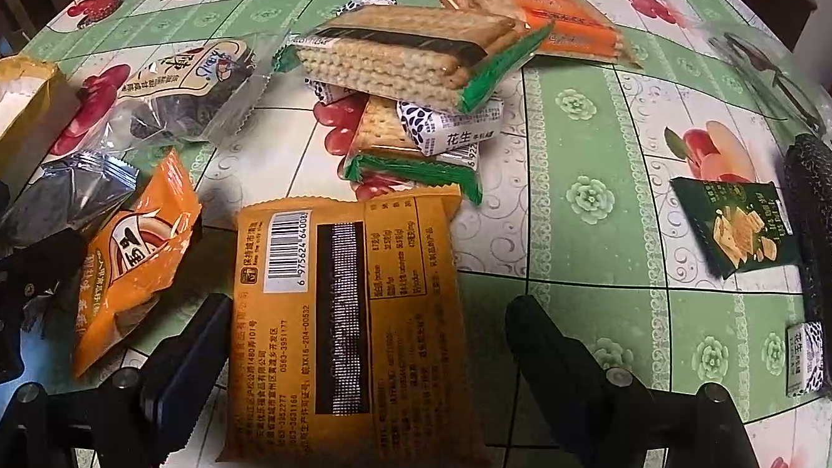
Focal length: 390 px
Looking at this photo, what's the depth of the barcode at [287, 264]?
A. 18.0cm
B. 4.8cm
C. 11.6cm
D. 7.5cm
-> C
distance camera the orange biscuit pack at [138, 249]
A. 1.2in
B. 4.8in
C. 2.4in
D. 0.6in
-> B
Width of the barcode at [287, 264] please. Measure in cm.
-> 1.4cm
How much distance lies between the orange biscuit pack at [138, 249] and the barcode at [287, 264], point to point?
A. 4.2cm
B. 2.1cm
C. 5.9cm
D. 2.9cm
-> C
